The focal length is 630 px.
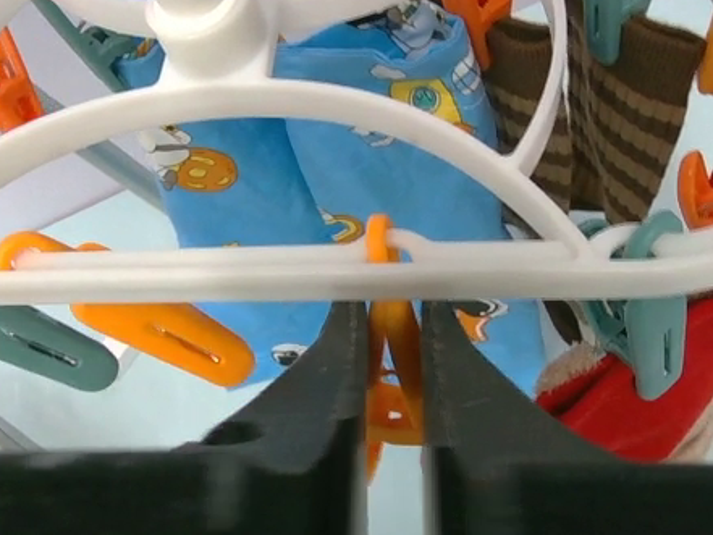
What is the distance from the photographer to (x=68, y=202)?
0.614 metres

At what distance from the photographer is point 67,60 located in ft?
1.666

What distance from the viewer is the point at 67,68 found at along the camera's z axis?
51.3cm

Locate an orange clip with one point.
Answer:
(387, 299)

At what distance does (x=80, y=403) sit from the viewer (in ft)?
2.200

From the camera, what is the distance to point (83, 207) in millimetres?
625

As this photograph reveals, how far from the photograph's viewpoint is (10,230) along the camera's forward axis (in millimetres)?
619

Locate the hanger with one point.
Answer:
(115, 270)

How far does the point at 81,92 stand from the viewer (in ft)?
1.739
